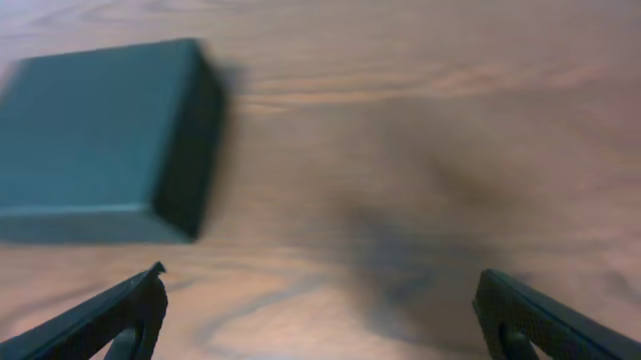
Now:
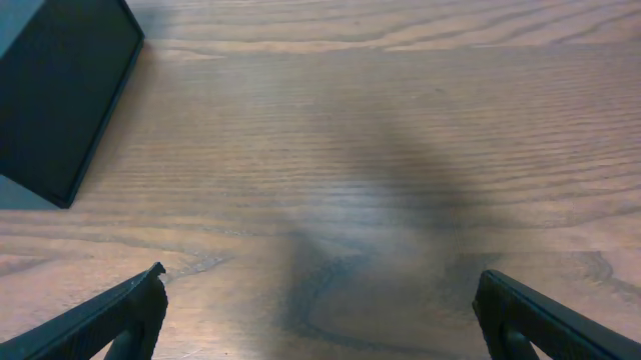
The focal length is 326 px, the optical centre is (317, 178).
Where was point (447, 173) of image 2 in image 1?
[489, 206]
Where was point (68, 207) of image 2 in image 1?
[196, 242]
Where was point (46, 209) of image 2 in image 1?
[181, 244]
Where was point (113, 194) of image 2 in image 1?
[227, 231]
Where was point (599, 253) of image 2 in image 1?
[619, 272]
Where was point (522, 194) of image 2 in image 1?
[553, 223]
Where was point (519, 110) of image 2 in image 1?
[549, 148]
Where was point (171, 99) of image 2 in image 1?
[258, 149]
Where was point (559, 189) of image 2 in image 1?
[585, 218]
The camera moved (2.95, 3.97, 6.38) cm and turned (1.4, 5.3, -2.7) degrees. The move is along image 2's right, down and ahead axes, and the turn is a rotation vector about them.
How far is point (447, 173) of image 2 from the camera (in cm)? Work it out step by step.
Same point in image 1: (489, 206)
Lens distortion: small
With the camera's turn undone = (489, 206) rotated by (-1.4, -5.3, 2.7) degrees = (451, 220)
Parallax in y = 220 − 173 = 47 px
Pixels from centre = 220 − 178 = 42 px
Depth = (focal length × move down − pixels from centre × move ahead) / parallax = (326 × 3.97 − 42 × 6.38) / 47 = (1294.22 − 267.96) / 47 = 1026.26 / 47 = 21.8 cm
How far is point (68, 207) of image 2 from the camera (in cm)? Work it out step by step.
Same point in image 1: (196, 242)
Lens distortion: small
With the camera's turn undone = (196, 242) rotated by (-1.4, -5.3, 2.7) degrees = (156, 246)
Parallax in x = 156 − 68 = 88 px
Pixels from centre = 156 − 317 = -161 px
Depth = (focal length × move right − pixels from centre × move ahead) / parallax = (326 × 2.95 − (-161) × 6.38) / 88 = (961.7 − (-1027.18)) / 88 = 1988.88 / 88 = 22.6 cm
